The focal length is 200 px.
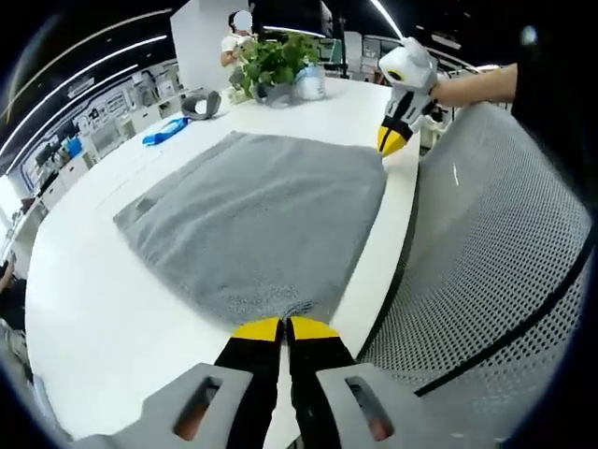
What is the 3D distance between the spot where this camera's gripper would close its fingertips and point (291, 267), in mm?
66

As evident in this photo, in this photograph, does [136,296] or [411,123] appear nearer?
[136,296]

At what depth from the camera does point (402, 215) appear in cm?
23.2

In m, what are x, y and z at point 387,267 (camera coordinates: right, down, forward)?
(0.098, 0.041, 0.185)

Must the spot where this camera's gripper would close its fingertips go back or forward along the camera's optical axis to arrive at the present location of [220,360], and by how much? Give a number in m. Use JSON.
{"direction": "back", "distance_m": 0.063}

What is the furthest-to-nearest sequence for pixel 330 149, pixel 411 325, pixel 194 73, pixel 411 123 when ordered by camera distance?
pixel 194 73
pixel 330 149
pixel 411 123
pixel 411 325

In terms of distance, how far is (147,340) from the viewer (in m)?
0.13

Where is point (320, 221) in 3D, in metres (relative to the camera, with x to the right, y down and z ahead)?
(0.033, -0.007, 0.227)

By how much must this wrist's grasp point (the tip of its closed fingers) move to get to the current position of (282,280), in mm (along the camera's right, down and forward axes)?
(-7, -1, 57)

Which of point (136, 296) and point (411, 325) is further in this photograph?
point (136, 296)

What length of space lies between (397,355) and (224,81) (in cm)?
344.9

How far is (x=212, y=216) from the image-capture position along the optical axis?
0.24 meters

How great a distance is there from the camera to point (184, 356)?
0.13m

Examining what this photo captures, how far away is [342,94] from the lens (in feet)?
2.57

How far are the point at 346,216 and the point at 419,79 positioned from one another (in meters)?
0.23

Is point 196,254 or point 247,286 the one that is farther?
point 196,254

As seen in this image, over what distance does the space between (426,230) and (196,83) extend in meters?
3.77

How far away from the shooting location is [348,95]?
74.7cm

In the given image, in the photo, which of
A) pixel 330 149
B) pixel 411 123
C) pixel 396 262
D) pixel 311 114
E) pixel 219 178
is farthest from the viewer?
pixel 311 114

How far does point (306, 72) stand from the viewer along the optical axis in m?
0.58

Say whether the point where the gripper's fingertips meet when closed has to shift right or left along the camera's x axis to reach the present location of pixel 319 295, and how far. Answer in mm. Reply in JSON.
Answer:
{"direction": "right", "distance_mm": 26}

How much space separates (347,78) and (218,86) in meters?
1.97

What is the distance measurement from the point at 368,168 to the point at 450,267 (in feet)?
0.73

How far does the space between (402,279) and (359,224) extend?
0.264ft

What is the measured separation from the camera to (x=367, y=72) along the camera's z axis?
5.12 meters

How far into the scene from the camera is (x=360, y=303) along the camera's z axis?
162 mm

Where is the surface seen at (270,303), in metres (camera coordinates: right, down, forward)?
(-0.020, 0.067, 0.166)
